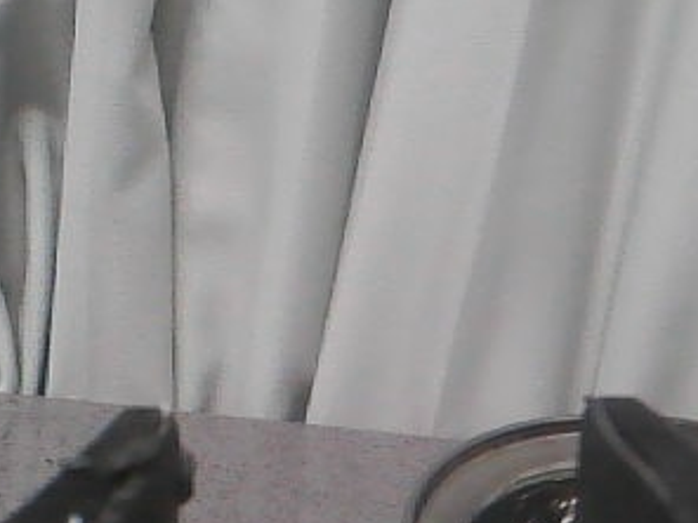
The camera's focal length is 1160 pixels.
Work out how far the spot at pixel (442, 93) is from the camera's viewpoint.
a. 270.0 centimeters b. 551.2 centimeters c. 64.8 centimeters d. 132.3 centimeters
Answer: c.
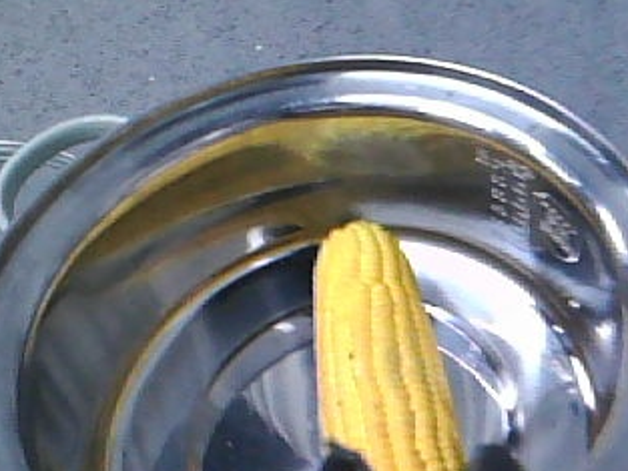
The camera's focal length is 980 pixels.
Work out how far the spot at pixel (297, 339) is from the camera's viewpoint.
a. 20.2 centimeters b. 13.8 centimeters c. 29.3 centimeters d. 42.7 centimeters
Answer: d.
